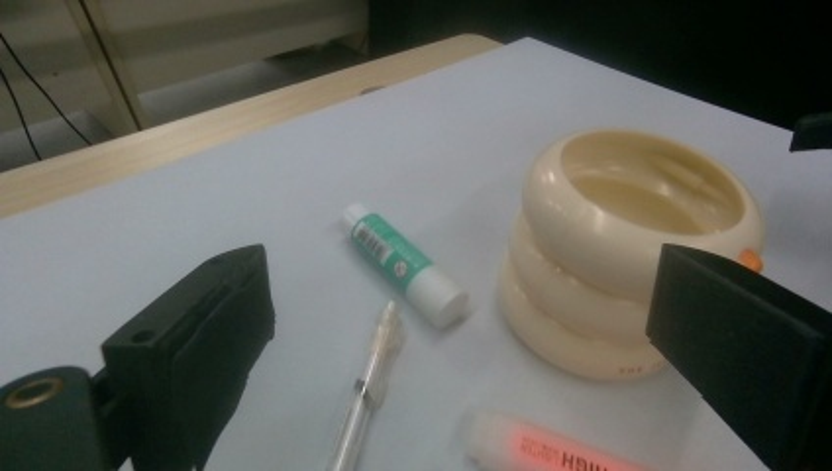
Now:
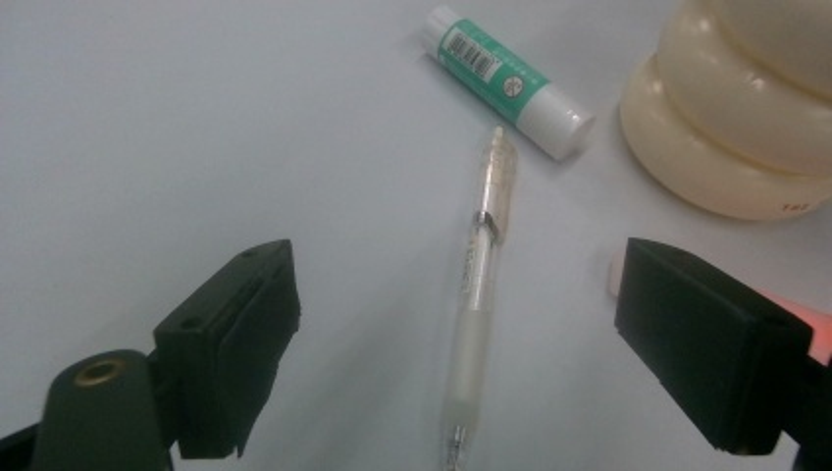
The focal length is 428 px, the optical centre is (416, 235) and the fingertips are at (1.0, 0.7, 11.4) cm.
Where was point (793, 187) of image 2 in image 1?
[623, 355]
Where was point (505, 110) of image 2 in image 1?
[397, 286]
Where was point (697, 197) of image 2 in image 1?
[556, 361]
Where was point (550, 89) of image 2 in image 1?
[429, 271]
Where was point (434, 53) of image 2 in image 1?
[349, 239]
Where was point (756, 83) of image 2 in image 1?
[571, 280]
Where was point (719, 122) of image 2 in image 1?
[550, 305]
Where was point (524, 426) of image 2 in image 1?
out of view
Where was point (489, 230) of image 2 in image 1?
[363, 399]
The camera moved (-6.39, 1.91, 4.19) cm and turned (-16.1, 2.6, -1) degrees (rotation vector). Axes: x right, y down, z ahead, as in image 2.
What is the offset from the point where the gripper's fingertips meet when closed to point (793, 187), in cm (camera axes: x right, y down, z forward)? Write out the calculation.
Match in image 1: (623, 355)
Lens distortion: small
Corrected for the turn = (623, 355) rotated by (16.1, -2.6, 1) degrees = (591, 234)
Parallax in x = 591 - 793 = -202 px
Pixels from centre = 591 - 416 = 175 px
Depth = (focal length * move right - pixels from centre * move ahead) / parallax = (428 * (-6.39) - 175 * 4.19) / (-202) = (-2734.92 - 733.25) / (-202) = -3468.17 / (-202) = 17.2 cm
Right of the camera ≈ 15.4 cm
Down from the camera ≈ -2.0 cm
From the fingertips = (right, down, depth) - fingertips = (15.4, -2.0, 17.2) - (1.0, 0.7, 11.4) = (14.4, -2.7, 5.8) cm
Is that point where the fingertips would close? no
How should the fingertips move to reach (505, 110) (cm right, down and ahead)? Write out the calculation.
Match in image 1: (397, 286)
Lens distortion: small
Corrected for the turn = (397, 286) rotated by (16.1, -2.6, 1) degrees = (377, 164)
Parallax in x = 377 - 505 = -128 px
Pixels from centre = 377 - 416 = -39 px
Depth = (focal length * move right - pixels from centre * move ahead) / parallax = (428 * (-6.39) - (-39) * 4.19) / (-128) = (-2734.92 - (-163.41)) / (-128) = -2571.51 / (-128) = 20.1 cm
Right of the camera = (x - centre x) * depth / focal length = (505 - 416) * 20.1 / 428 = 4.2 cm
Down from the camera = (y - centre y) * depth / focal length = (110 - 235) * 20.1 / 428 = -5.9 cm
From the fingertips = (right, down, depth) - fingertips = (4.2, -5.9, 20.1) - (1.0, 0.7, 11.4) = (3.2, -6.6, 8.7) cm
Is that point where the fingertips would close? no
